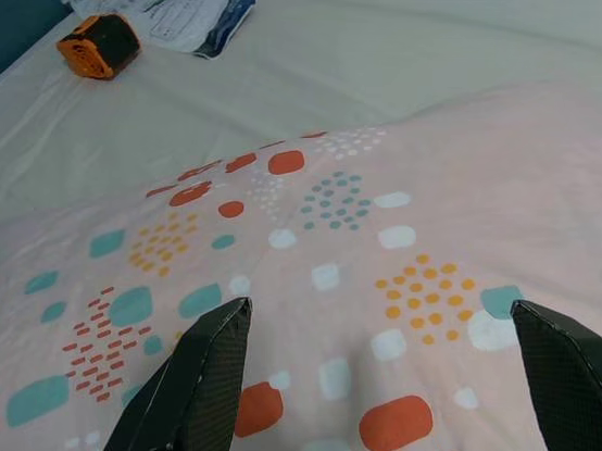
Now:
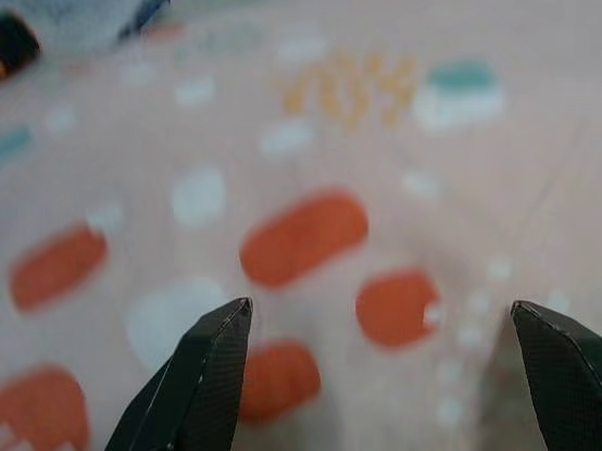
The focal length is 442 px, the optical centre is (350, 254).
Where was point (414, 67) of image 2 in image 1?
[471, 281]
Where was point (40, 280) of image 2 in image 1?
[247, 419]
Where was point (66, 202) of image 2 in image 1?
[252, 361]
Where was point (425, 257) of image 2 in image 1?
[459, 445]
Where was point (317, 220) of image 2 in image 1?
[402, 410]
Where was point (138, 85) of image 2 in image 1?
[283, 255]
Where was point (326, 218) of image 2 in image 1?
[406, 410]
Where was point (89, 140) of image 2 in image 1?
[258, 307]
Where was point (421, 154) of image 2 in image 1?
[465, 369]
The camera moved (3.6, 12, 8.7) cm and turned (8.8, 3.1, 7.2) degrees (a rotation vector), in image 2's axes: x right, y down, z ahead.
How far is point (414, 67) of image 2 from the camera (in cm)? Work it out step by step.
Same point in image 1: (471, 281)
Lens distortion: small
Corrected for the turn = (471, 281) rotated by (-8.8, -3.1, -7.2) degrees = (454, 335)
Disparity in y = 335 − 67 = 268 px
Pixels from centre = 335 − 254 = 81 px
Depth = (focal length × move down − pixels from centre × move ahead) / disparity = (442 × 12 − 81 × 8.7) / 268 = (5304 − 704.7) / 268 = 4599.3 / 268 = 17.2 cm
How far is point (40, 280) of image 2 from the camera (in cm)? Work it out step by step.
Same point in image 1: (247, 419)
Lens distortion: small
Corrected for the turn = (247, 419) rotated by (-8.8, -3.1, -7.2) degrees = (241, 519)
Disparity in y = 519 − 280 = 239 px
Pixels from centre = 519 − 254 = 265 px
Depth = (focal length × move down − pixels from centre × move ahead) / disparity = (442 × 12 − 265 × 8.7) / 239 = (5304 − 2305.5) / 239 = 2998.5 / 239 = 12.5 cm
